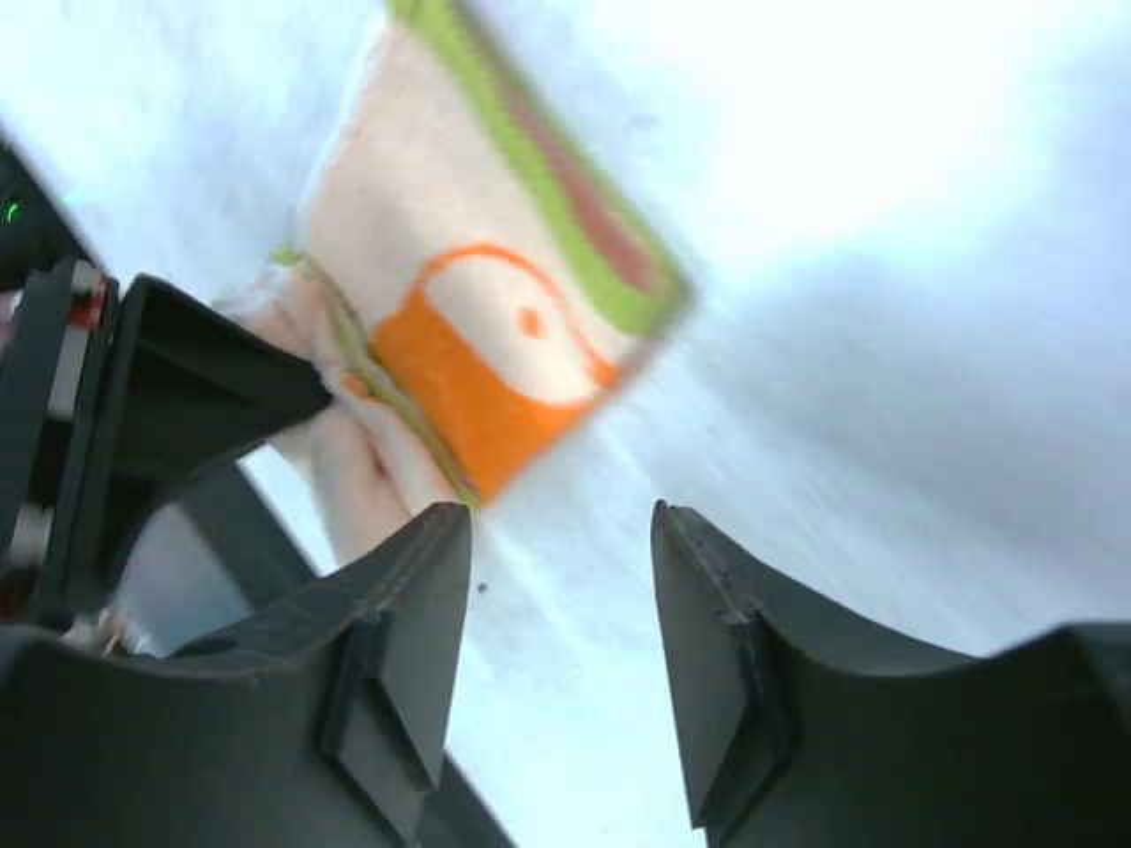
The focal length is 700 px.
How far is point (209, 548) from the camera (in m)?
0.47
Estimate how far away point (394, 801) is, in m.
0.09
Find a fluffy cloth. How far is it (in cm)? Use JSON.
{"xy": [472, 287], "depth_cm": 22.4}
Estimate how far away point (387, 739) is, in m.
0.09
